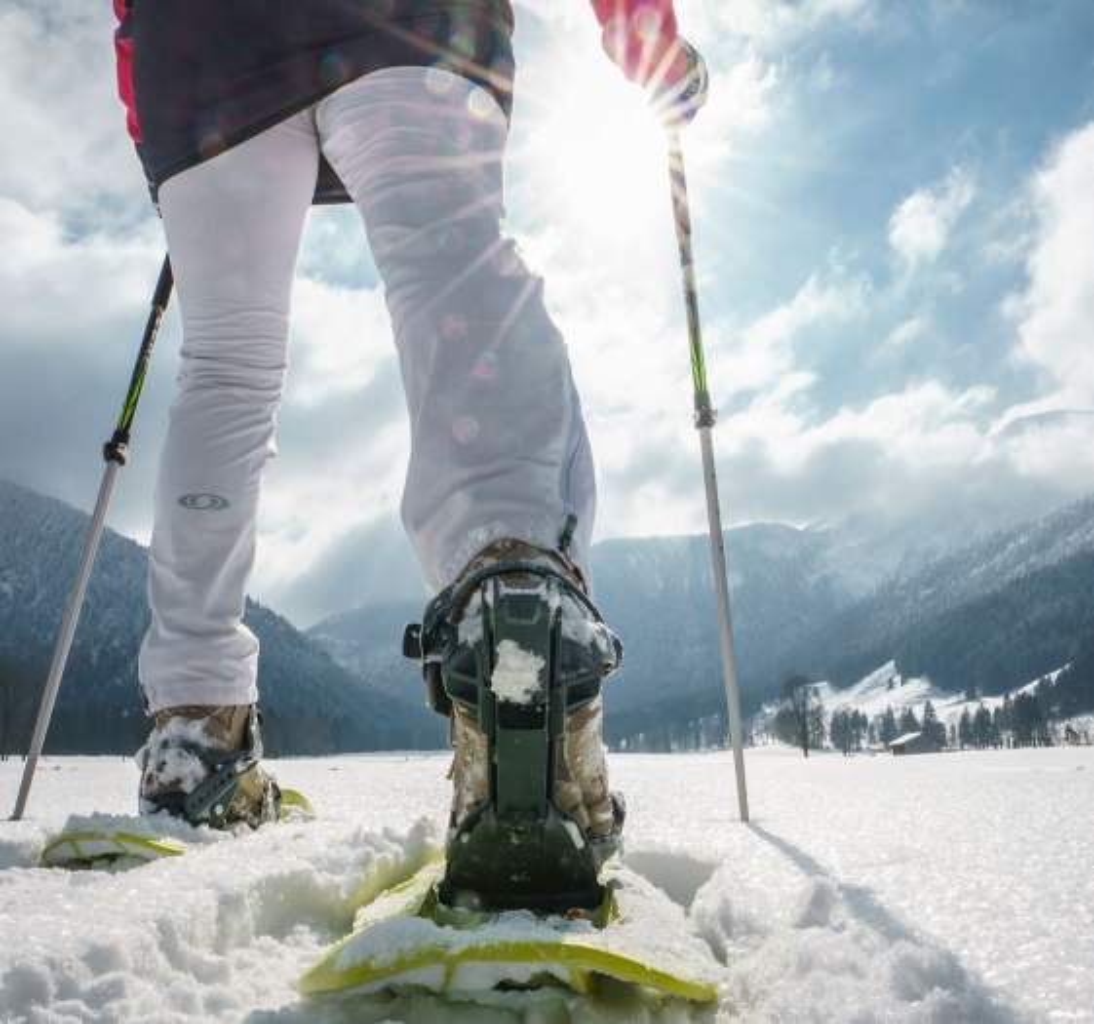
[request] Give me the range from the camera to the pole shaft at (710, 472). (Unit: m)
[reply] 1.83 m
